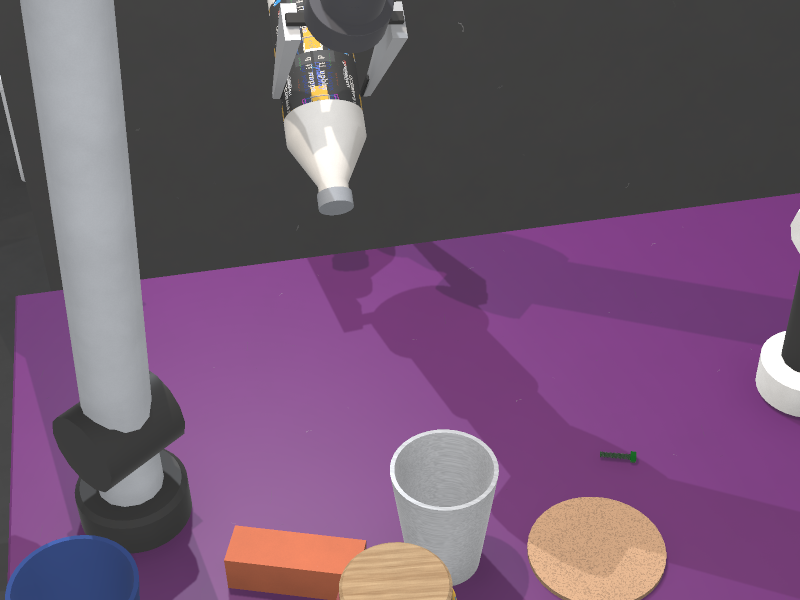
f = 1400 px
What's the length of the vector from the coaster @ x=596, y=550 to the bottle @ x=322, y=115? Around 0.433 metres.
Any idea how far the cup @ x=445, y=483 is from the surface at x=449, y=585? Looks like 0.177 metres.
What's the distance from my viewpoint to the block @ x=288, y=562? The depth is 0.954 metres.
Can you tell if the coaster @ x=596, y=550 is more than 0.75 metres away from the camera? yes
